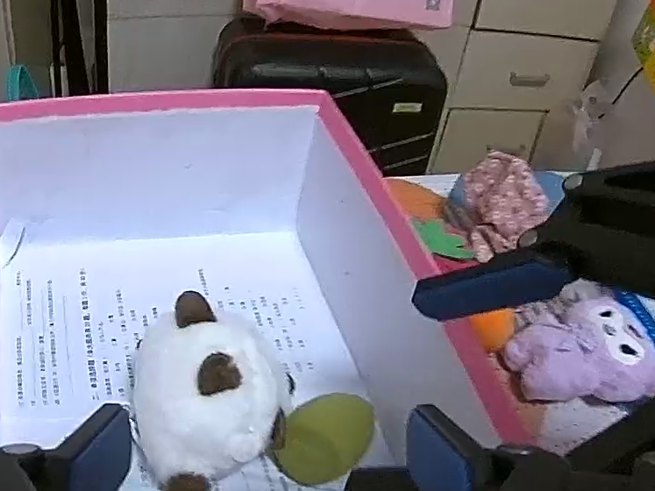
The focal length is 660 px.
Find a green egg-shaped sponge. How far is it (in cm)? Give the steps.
Location: (329, 430)
Opposite edges: (303, 485), (345, 392)
Size in pixels = √((345 - 303)² + (485 - 392)²) = 102 px
Physical size ≈ 5.0 cm
Distance = focal length · physical size / size in pixels = 660 · 5.0 / 102 = 32.4 cm
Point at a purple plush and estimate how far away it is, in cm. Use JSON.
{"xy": [587, 351], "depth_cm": 35.6}
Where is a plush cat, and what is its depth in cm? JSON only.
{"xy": [207, 396], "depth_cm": 26.9}
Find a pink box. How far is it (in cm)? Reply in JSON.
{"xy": [395, 224], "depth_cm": 30.7}
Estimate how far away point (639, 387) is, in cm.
34.2
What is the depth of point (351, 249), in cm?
35.6
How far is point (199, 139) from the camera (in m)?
0.379
